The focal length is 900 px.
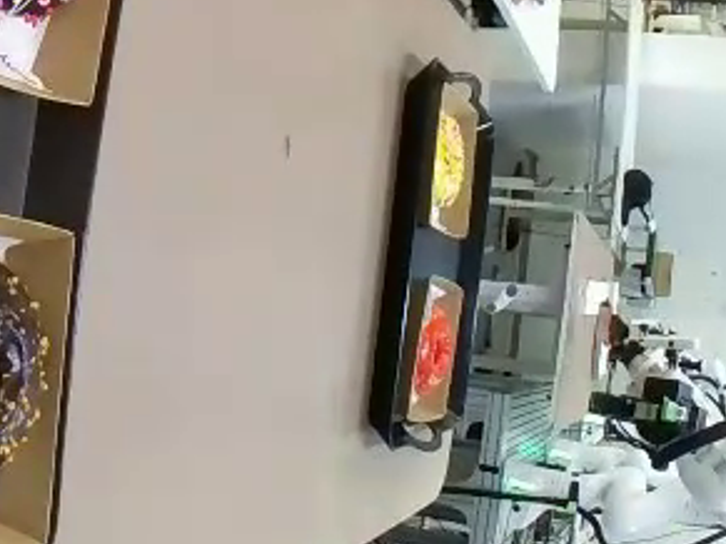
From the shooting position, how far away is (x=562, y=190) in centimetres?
443.6

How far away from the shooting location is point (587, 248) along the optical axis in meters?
2.599

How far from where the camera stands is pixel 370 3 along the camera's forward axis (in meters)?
0.769

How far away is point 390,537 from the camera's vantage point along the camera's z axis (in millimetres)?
2650

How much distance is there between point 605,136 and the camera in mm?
4212

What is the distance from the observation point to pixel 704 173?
4375 mm

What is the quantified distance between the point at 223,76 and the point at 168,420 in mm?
215

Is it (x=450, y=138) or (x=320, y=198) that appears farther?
(x=450, y=138)

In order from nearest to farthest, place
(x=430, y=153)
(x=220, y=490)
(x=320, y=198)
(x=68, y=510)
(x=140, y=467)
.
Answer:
(x=68, y=510), (x=140, y=467), (x=220, y=490), (x=320, y=198), (x=430, y=153)

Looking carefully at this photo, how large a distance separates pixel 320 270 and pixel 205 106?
21.9 cm

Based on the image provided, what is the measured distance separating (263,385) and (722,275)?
4197 mm

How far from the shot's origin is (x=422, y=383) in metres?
0.877

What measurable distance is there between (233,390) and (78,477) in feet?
0.549

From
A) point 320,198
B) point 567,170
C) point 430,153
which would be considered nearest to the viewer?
point 320,198

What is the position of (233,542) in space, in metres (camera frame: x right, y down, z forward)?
(-0.093, 0.193, 0.622)

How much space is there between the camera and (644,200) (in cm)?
372.1

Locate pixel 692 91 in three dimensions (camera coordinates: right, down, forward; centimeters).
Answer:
(163.5, -90.7, 424.1)

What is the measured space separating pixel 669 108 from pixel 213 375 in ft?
13.817

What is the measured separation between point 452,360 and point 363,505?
0.621 ft

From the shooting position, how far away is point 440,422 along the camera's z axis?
998 mm

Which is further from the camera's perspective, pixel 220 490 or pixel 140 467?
pixel 220 490

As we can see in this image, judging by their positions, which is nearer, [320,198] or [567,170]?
[320,198]

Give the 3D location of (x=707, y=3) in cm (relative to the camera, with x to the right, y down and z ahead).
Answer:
(173.1, -135.9, 420.0)
